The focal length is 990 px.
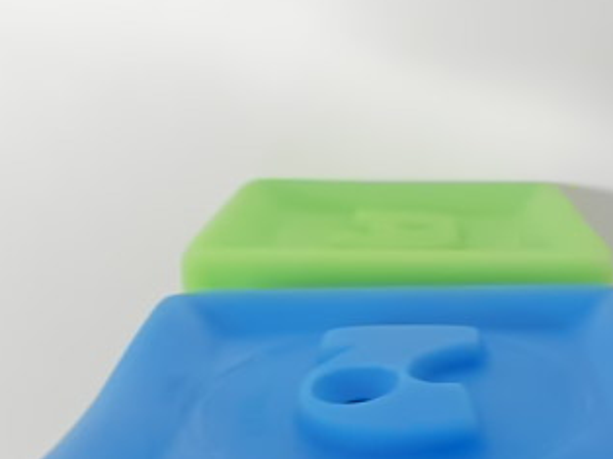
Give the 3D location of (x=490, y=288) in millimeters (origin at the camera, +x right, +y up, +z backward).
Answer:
(21, -6, -109)

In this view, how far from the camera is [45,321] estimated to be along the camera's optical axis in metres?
0.178

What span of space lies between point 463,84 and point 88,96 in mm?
61

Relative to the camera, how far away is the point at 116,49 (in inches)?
6.58

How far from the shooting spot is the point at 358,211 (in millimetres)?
148

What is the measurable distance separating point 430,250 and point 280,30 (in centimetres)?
5.8

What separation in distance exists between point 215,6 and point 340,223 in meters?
0.046

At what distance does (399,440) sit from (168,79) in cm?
10.1

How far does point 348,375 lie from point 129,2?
3.73 inches

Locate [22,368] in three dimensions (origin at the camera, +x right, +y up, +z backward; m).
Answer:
(-0.050, -0.025, -0.180)

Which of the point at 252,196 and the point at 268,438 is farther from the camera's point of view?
the point at 252,196

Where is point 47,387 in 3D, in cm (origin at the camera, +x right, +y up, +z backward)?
(-4.6, -2.8, -18.0)

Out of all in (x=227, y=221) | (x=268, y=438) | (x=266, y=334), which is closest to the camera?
(x=268, y=438)

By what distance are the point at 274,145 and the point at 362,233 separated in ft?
0.128

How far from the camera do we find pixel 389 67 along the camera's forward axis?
0.533ft

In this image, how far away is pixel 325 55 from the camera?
0.163 metres

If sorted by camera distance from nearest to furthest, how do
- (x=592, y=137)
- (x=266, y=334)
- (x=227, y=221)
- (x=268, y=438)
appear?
(x=268, y=438) < (x=266, y=334) < (x=227, y=221) < (x=592, y=137)

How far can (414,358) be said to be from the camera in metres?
0.093

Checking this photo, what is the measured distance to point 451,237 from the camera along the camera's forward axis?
0.130 meters

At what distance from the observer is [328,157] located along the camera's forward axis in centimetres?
16.7

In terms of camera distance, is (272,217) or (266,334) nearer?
(266,334)

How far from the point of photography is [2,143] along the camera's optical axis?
172 mm
